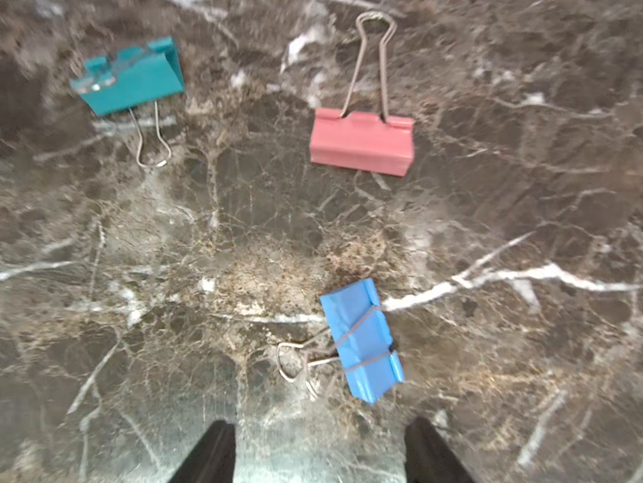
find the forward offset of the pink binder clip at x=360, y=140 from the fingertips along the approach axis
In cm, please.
11.0

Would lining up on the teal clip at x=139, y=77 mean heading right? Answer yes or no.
no

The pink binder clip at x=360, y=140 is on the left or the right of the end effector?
right

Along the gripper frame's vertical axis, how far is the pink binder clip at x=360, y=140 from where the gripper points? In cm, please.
5.7 up

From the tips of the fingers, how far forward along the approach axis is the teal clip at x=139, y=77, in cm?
12.8

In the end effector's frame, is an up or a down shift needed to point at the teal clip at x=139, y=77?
up

